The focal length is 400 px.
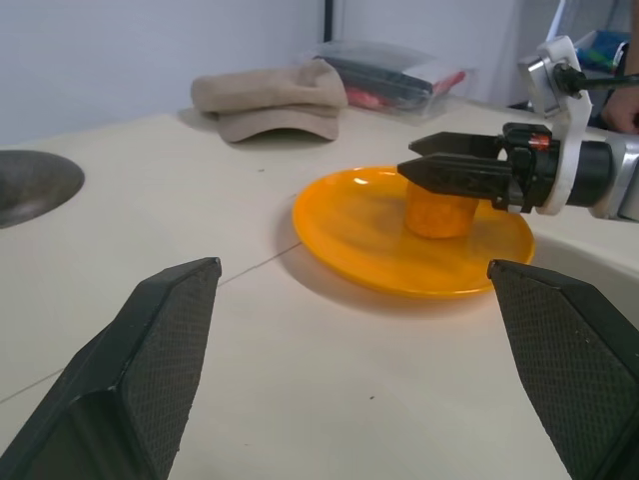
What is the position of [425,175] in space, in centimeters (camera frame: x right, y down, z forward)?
(7.5, -4.7, 28.4)

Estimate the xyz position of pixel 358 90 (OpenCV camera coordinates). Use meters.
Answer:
(0.063, -0.251, 0.660)

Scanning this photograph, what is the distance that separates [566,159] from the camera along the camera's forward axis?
26.0 cm

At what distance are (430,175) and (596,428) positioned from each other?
0.233m

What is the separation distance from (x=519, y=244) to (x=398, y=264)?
9.8cm

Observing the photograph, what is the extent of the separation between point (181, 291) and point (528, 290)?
72mm

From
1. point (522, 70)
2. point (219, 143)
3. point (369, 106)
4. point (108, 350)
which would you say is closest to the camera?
point (108, 350)

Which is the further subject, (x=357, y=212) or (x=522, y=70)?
(x=357, y=212)

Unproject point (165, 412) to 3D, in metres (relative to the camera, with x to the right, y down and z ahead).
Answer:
(-0.027, 0.029, 0.067)

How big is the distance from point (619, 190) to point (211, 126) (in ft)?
1.567

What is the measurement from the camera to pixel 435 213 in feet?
1.040

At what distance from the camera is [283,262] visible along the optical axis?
0.308 meters

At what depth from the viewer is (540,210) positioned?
0.285 meters

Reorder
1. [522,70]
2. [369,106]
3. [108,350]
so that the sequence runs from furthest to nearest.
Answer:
[369,106], [522,70], [108,350]

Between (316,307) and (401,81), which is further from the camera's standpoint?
(401,81)

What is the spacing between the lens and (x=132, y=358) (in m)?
0.059

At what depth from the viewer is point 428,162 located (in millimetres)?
278

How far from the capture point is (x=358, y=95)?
26.07 inches

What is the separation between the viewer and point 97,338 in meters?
0.066

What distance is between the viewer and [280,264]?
0.306m

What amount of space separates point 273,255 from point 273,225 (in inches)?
1.75

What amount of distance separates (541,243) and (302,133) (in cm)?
33.9
